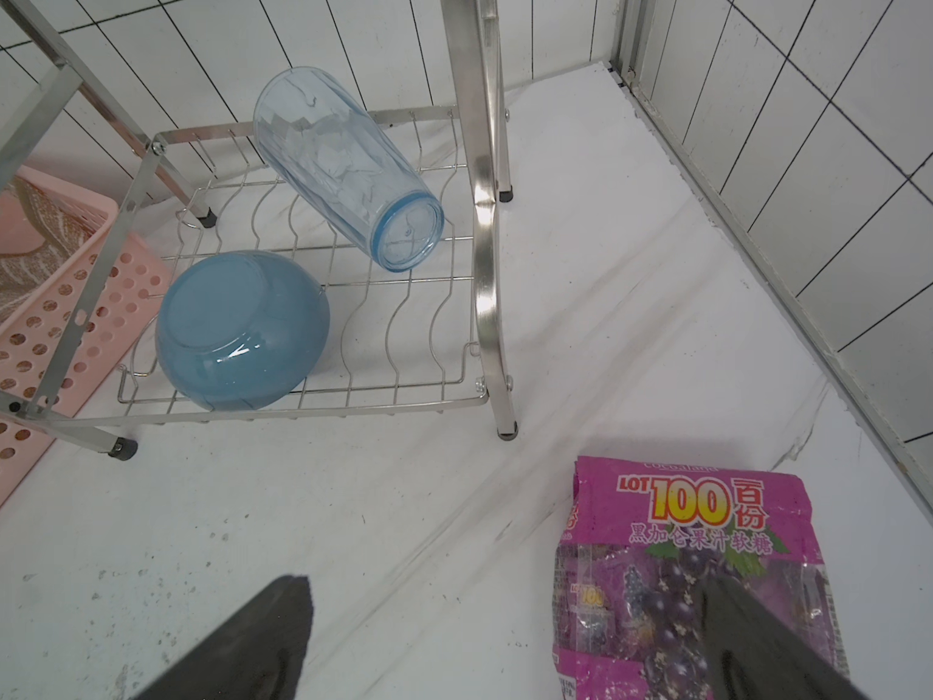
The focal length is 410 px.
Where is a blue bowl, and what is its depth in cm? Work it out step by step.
Pixel: (243, 325)
Edges: (242, 252), (242, 409)
Size in the image = 409 − 252 = 157 px
Real size ≈ 9.9 cm
Distance from the camera = focal length × real size / size in the image = 410 × 9.9 / 157 = 25.9 cm
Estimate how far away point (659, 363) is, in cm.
33.1
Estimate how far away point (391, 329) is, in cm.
36.0
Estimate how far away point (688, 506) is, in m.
0.229
